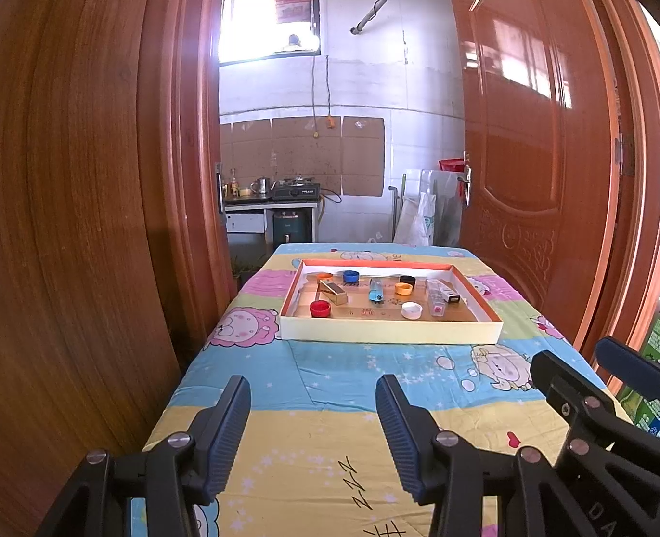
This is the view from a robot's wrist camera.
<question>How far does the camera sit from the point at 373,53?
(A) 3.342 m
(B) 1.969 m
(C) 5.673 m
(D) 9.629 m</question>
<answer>(B)</answer>
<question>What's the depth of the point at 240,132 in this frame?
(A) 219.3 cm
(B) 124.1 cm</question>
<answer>(A)</answer>
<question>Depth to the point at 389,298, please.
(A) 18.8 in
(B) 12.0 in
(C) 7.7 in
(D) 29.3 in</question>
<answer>(A)</answer>
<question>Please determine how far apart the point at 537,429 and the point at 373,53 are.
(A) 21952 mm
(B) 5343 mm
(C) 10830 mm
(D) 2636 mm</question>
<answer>(D)</answer>
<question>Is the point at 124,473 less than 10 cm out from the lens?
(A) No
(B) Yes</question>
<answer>(B)</answer>
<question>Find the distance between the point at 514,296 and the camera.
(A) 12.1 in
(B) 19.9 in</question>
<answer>(B)</answer>
